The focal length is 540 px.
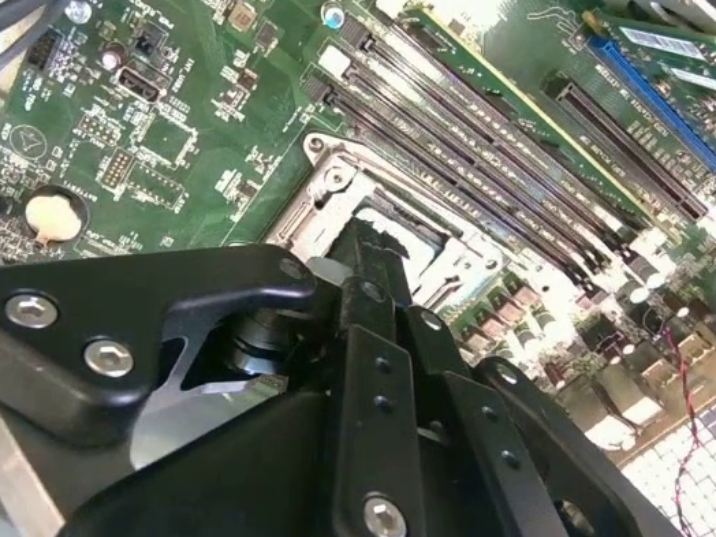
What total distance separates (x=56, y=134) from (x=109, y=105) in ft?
0.075

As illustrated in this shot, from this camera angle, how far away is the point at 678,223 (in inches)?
9.49

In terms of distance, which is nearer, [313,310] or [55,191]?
[313,310]

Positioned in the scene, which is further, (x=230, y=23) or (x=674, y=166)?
(x=674, y=166)

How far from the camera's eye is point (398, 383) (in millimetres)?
88

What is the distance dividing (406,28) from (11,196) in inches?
6.11

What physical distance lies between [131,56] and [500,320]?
0.184m

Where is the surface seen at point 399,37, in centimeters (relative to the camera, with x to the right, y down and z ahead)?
(1.4, -7.6, 18.2)

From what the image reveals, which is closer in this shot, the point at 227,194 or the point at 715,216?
the point at 227,194

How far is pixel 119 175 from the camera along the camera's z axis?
0.199m

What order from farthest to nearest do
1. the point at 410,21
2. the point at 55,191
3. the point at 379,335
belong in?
1. the point at 55,191
2. the point at 410,21
3. the point at 379,335

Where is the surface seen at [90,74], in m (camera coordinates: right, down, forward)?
(-0.090, -0.065, 0.179)

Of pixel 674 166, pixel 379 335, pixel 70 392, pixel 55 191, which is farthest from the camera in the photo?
pixel 674 166

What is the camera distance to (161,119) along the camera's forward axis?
190 millimetres

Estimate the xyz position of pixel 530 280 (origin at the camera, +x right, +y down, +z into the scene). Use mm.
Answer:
(77, 6, 248)

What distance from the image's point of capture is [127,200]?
0.204 m

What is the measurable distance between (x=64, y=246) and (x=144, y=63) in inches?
3.26

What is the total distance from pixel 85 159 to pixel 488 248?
0.163 m

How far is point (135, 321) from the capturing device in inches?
2.99

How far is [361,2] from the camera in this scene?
7.02 inches

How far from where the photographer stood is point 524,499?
0.244 ft

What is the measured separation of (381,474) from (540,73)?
173 mm

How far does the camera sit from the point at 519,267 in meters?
0.243
